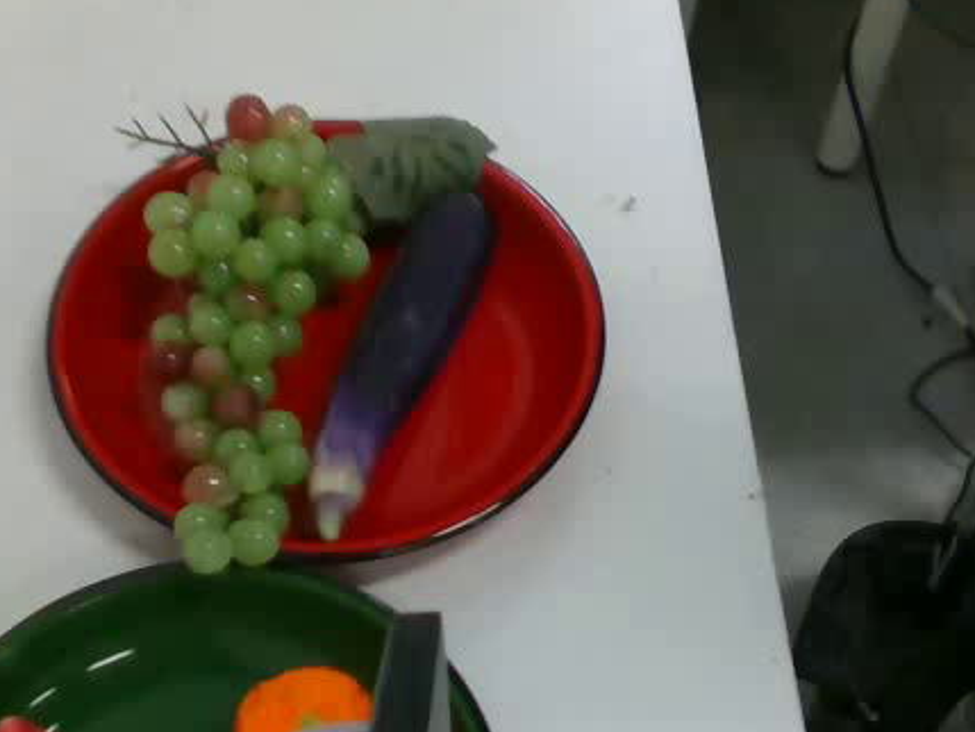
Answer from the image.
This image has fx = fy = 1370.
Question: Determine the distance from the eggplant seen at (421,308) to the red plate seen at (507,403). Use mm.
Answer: About 58 millimetres

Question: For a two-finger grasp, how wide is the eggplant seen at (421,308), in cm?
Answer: About 3.3 centimetres

